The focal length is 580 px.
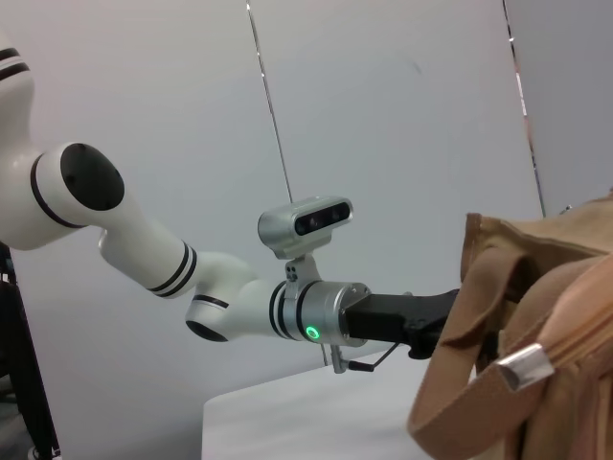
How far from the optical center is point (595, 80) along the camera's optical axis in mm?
820

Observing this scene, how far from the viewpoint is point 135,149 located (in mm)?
867

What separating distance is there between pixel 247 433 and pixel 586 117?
0.653m

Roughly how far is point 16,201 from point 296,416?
461 mm

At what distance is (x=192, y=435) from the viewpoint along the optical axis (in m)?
0.903

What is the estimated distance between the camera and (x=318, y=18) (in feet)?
2.959

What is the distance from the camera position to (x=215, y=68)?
0.880 metres

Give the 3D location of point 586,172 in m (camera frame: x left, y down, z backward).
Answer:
(-0.409, -0.087, -0.876)

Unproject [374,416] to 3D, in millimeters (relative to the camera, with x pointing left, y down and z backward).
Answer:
(-78, 238, -750)

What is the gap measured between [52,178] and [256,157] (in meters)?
0.421

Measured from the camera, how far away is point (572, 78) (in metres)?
0.858

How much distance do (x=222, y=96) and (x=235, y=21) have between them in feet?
0.370

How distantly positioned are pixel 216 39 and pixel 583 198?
1.995 ft

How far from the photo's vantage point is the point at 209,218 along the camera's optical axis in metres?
0.891

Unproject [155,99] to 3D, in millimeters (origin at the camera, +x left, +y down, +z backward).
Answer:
(234, -197, -868)

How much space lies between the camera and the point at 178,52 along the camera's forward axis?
0.869 m

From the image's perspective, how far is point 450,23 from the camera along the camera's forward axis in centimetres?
94.1

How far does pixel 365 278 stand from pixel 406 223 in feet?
0.368
